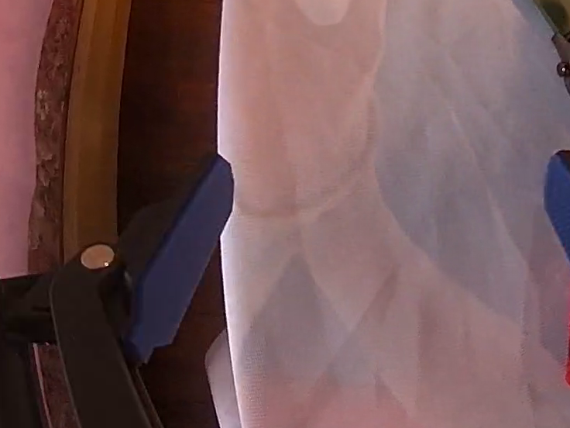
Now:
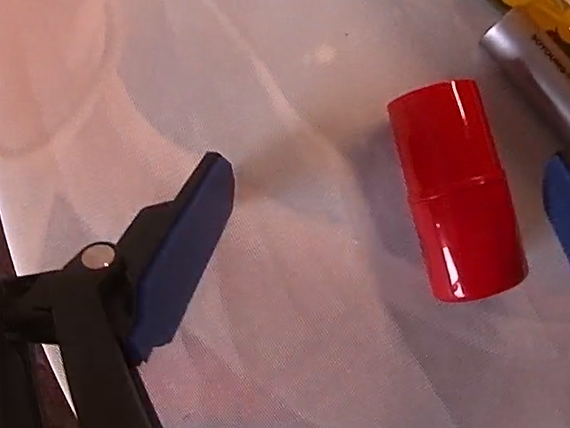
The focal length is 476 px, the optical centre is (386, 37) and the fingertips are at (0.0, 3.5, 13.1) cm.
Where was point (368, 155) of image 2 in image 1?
[549, 279]
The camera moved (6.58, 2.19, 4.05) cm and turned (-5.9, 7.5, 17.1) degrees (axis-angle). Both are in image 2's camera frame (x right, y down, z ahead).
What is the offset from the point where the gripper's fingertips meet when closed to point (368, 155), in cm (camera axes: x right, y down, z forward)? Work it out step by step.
Match in image 1: (549, 279)
Lens distortion: too large to triangulate
Depth: about 12.9 cm
Right of the camera = (x - centre x) * depth / focal length = (368 - 386) * 12.9 / 476 = -0.5 cm
Down from the camera = (y - centre y) * depth / focal length = (155 - 37) * 12.9 / 476 = 3.2 cm
Offset = (right, down, depth) - fingertips = (-0.5, 3.2, 12.9) - (0.0, 3.5, 13.1) = (-0.5, -0.3, -0.2) cm
If I closed now, would that point be between the fingertips? yes
